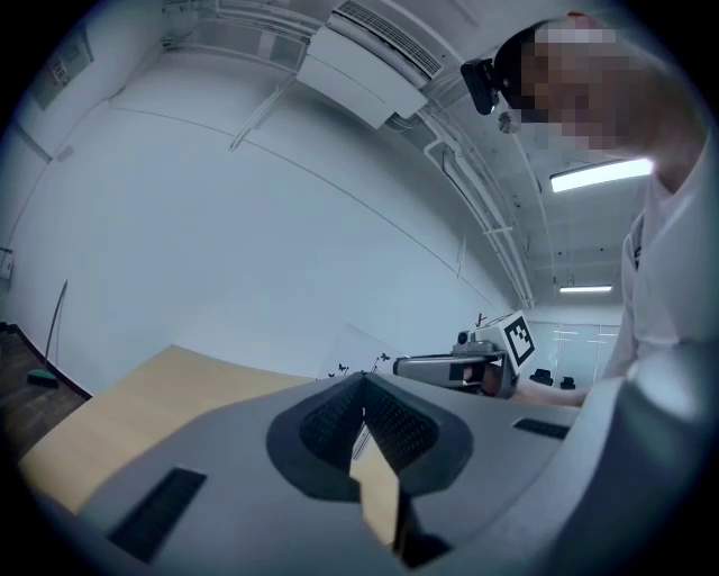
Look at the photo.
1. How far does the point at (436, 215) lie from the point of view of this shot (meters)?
1.756 meters
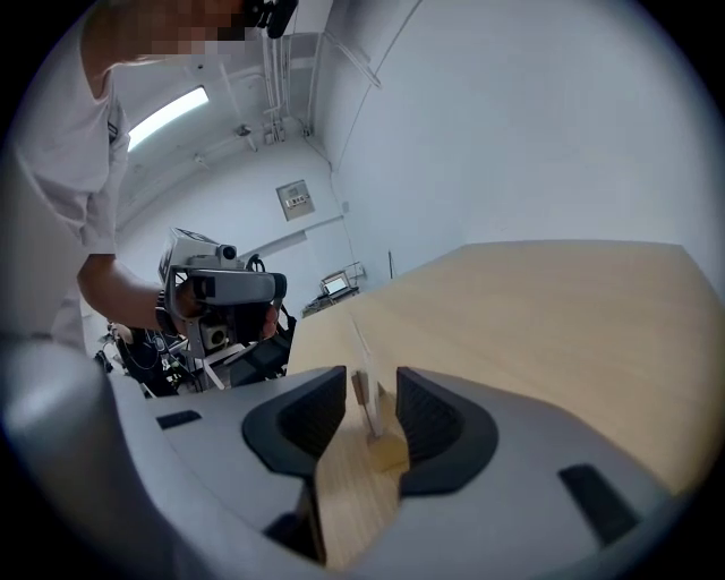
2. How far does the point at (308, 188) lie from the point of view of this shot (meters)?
2.294 meters
